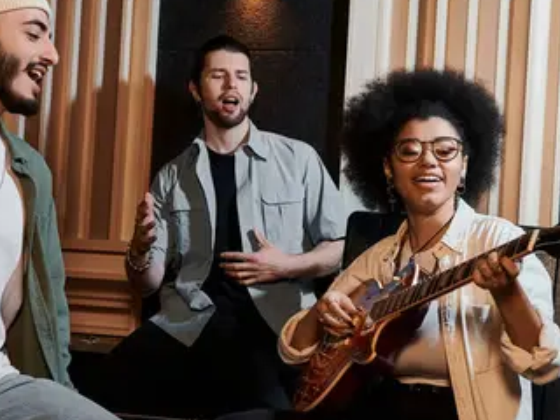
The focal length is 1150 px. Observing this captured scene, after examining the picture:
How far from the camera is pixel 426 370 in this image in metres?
2.99

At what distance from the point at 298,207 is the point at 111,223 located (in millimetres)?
873

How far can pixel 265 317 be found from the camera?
4.02 metres

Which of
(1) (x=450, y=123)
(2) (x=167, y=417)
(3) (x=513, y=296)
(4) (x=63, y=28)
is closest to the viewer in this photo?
(3) (x=513, y=296)

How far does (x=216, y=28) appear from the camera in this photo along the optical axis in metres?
4.65

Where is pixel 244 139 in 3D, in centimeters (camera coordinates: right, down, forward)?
(-13, -26, 429)

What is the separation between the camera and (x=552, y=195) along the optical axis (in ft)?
13.4

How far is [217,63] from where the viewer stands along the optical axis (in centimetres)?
421

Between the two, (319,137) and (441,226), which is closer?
(441,226)

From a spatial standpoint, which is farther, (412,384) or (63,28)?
(63,28)

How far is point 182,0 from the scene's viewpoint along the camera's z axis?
15.4 ft

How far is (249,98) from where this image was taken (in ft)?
14.0

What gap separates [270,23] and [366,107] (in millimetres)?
1095

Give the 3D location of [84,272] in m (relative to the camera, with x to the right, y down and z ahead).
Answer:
(-0.78, 0.25, 4.61)

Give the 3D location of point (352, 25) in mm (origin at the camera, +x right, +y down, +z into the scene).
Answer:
(273, -695, 4347)

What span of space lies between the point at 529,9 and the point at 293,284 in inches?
51.1

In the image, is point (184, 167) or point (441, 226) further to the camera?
point (184, 167)

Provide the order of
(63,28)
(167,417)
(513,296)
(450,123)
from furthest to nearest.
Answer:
(63,28) → (167,417) → (450,123) → (513,296)

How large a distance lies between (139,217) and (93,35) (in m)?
1.23

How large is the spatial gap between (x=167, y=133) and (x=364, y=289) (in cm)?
169

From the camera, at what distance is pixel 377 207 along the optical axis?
376cm

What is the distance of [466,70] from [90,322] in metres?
1.77

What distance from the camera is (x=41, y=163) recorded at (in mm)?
3232
